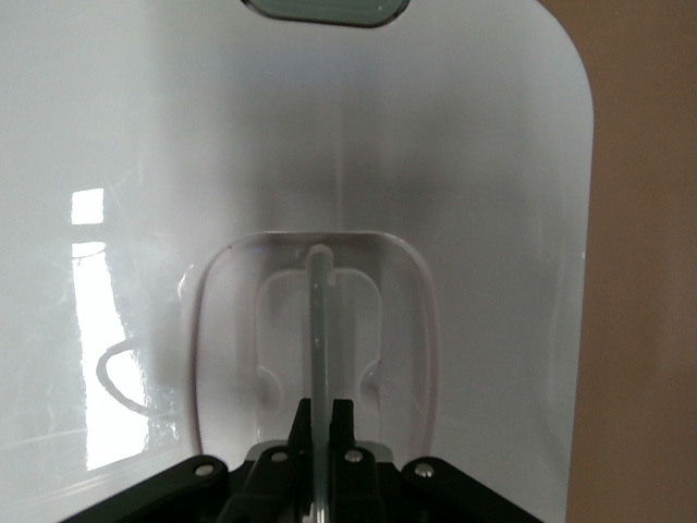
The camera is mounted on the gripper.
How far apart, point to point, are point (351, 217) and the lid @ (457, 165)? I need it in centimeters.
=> 5.6 cm
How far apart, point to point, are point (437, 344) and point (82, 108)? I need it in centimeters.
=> 18.0 cm
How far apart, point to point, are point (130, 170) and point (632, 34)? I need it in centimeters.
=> 38.5 cm
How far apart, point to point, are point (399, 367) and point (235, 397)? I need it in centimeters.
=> 7.7 cm
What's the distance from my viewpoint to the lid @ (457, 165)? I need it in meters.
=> 0.198 m
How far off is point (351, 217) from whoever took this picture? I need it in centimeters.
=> 19.4 cm
